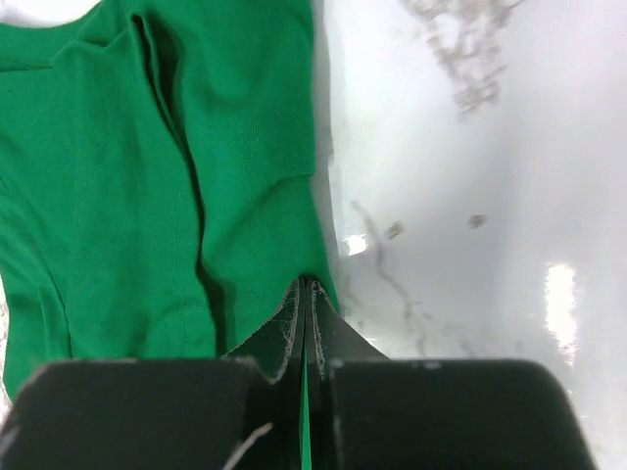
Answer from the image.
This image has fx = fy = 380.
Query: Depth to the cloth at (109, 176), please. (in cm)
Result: About 18.4cm.
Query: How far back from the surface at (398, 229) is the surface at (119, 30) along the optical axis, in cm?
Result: About 3.4cm.
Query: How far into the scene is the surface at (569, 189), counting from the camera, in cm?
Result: About 11.1cm.
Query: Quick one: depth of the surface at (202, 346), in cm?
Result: About 18.6cm.
